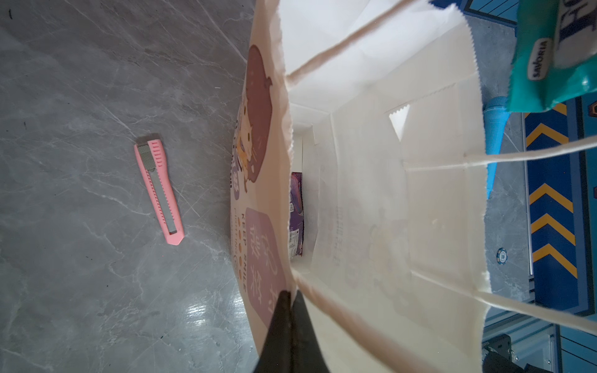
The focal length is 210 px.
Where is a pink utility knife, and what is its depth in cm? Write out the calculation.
Location: (150, 153)
Endpoints: (147, 142), (174, 244)
Span in the image = sqrt((174 - 147)^2 + (244 - 142)^2) = 106 px
Real span: about 14.1 cm
Distance from the camera = focal length * real span / span in the image = 210 * 14.1 / 106 = 27.9 cm
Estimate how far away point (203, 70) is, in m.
0.327
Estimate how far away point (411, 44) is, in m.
0.128
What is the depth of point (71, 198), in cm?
27.4
